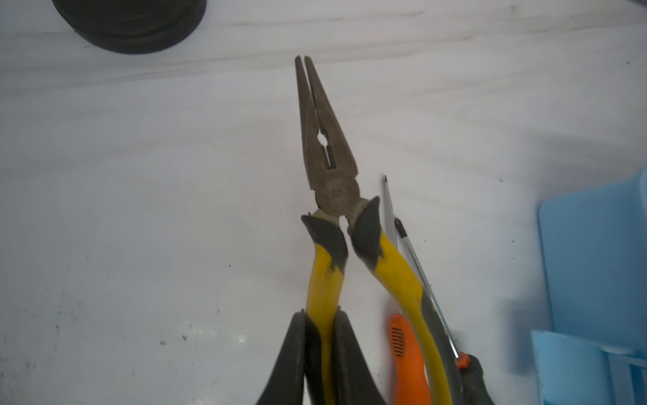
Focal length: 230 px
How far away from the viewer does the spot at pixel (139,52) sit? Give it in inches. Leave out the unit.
7.2

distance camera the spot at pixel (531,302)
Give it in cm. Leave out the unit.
19.1

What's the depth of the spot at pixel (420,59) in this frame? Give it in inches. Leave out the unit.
8.9

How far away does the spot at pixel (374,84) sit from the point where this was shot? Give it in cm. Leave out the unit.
21.3

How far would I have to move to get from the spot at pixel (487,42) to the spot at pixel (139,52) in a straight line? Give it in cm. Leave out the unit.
33.7

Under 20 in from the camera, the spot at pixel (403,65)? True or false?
true

